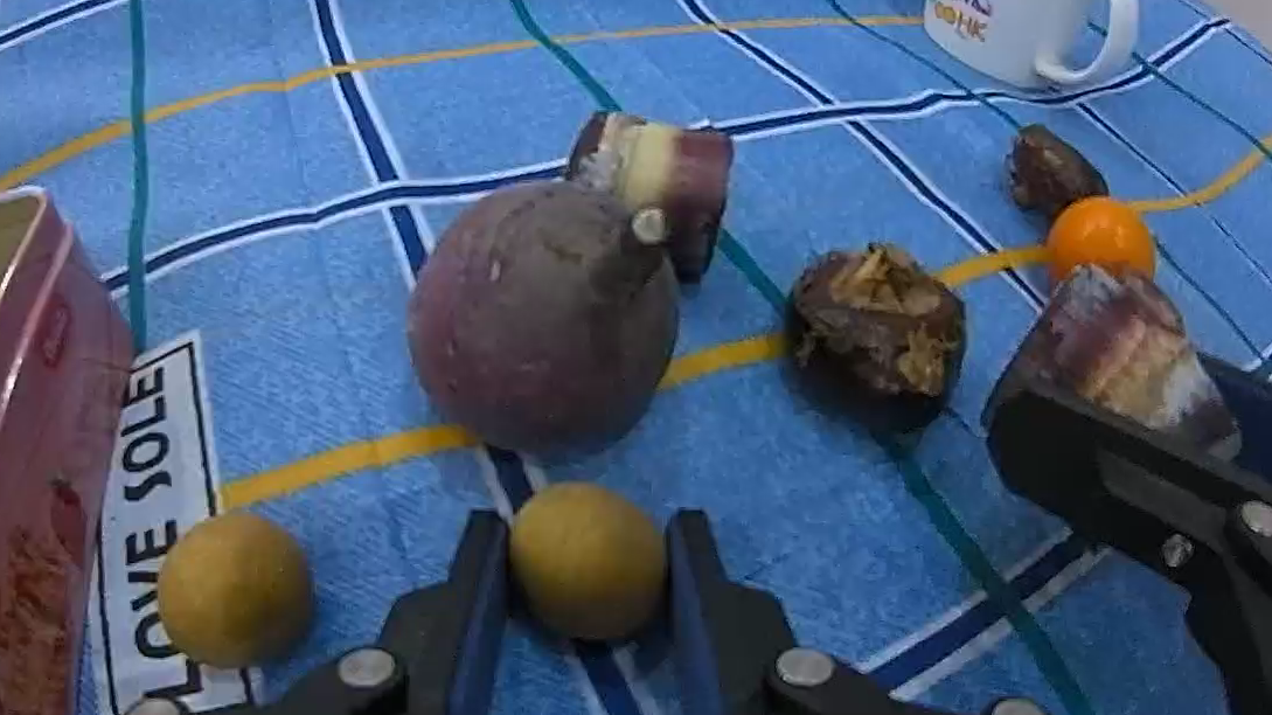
1. would the small tan fruit be more than 1 cm across
Yes
2. Depth-wise, which is further back, the small tan fruit or the blue checked tabletop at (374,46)?
The blue checked tabletop
